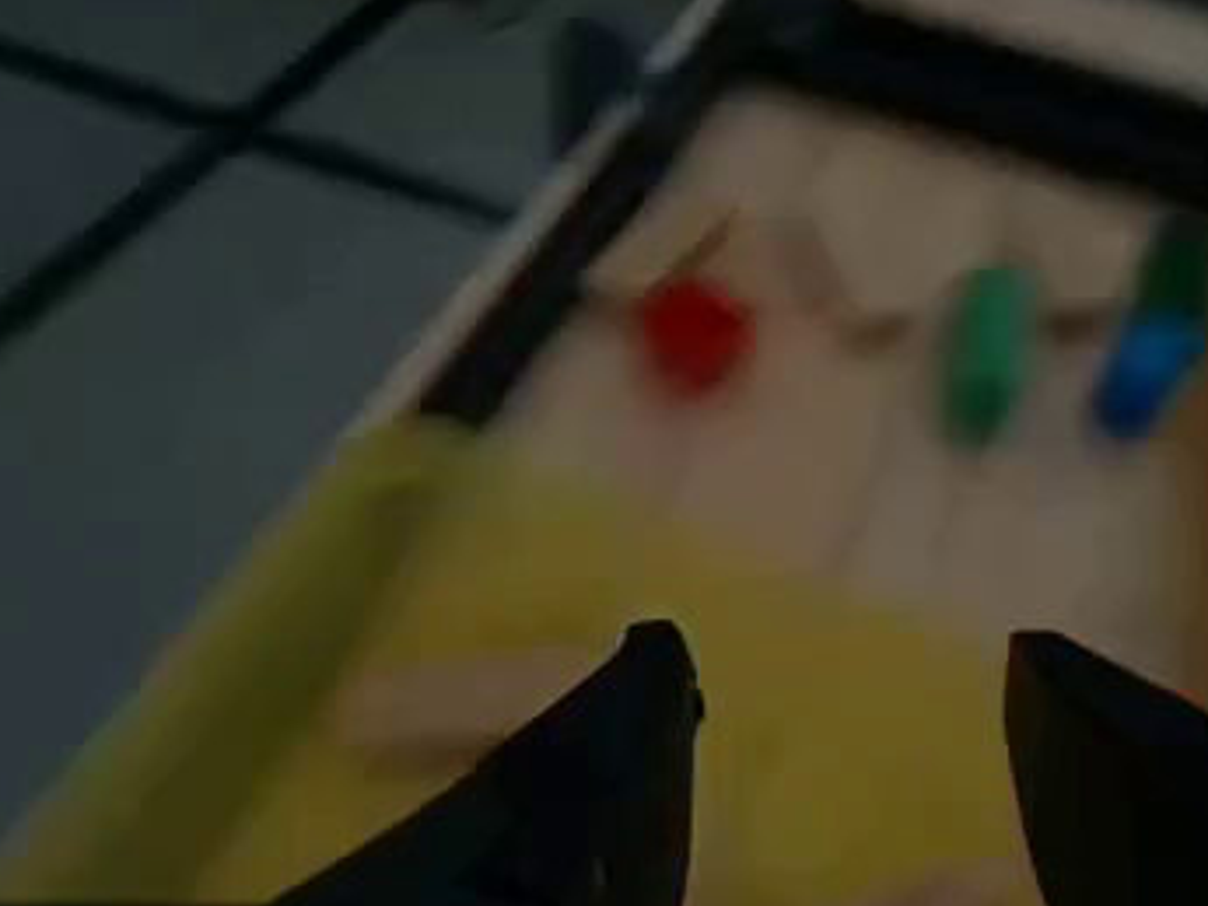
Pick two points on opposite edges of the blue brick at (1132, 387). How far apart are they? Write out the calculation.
Real span ≈ 4.9 cm
Opposite edges: (1104, 431), (1176, 320)
Apparent span = √((1176 − 1104)² + (431 − 320)²) = 132 px
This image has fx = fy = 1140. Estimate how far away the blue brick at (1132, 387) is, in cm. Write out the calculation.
Depth = focal length × real span ÷ apparent span = 1140 × 4.9 ÷ 132 = 42.3 cm
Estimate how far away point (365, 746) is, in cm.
30.3
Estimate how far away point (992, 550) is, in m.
0.39
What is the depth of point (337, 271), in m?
1.67
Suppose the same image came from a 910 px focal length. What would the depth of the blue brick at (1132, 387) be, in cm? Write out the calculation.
Depth = focal length × real span ÷ apparent span = 910 × 4.9 ÷ 132 = 33.8 cm
